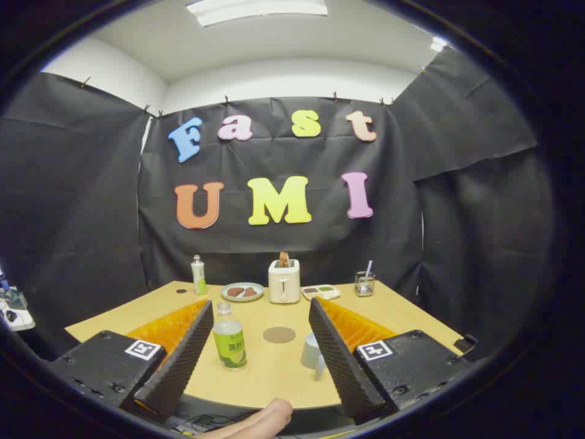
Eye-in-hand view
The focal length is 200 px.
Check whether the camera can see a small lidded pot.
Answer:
No.
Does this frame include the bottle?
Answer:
Yes.
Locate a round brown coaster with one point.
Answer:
(278, 333)
